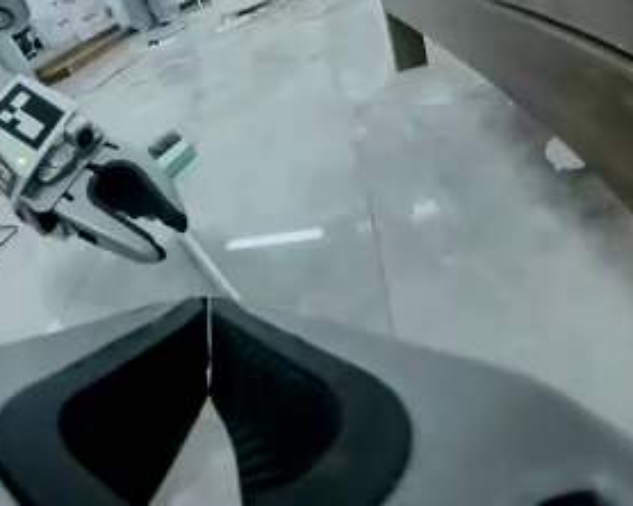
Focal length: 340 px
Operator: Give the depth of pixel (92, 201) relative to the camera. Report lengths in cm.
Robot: 24.9 centimetres.
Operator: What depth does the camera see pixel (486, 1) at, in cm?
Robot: 26.1 centimetres.
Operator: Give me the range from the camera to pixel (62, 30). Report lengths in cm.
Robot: 284.0 centimetres.
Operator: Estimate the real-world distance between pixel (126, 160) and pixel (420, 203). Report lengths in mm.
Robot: 340 millimetres.
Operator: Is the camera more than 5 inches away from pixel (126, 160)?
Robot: Yes.
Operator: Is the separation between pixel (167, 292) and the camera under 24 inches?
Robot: Yes.
